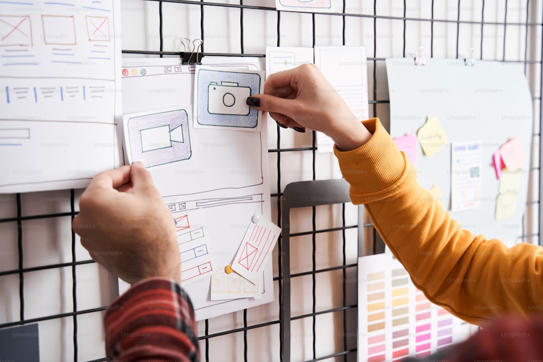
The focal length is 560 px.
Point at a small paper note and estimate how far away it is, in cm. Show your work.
Location: (466, 175)
Edges: (465, 209), (467, 141)
Apparent size = √((467 - 465)² + (209 - 141)²) = 68 px
Real size ≈ 10.0 cm
Depth = focal length × real size / apparent size = 560 × 10.0 / 68 = 82.4 cm
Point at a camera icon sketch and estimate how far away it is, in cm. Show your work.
Location: (226, 97)
Edges: (194, 99), (263, 91)
Apparent size = √((263 - 194)² + (99 - 91)²) = 69 px
Real size ≈ 8.0 cm
Depth = focal length × real size / apparent size = 560 × 8.0 / 69 = 64.9 cm
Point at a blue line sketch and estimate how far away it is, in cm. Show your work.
Location: (158, 138)
Edges: (126, 141), (188, 134)
Apparent size = √((188 - 126)² + (141 - 134)²) = 62 px
Real size ≈ 7.0 cm
Depth = focal length × real size / apparent size = 560 × 7.0 / 62 = 63.2 cm
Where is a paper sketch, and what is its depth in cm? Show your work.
Location: (208, 176)
Edges: (173, 59), (245, 306)
Apparent size = √((245 - 173)² + (306 - 59)²) = 257 px
Real size ≈ 30.3 cm
Depth = focal length × real size / apparent size = 560 × 30.3 / 257 = 66.0 cm
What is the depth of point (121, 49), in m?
0.599
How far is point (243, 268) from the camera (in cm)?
67.4
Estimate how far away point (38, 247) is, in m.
0.592
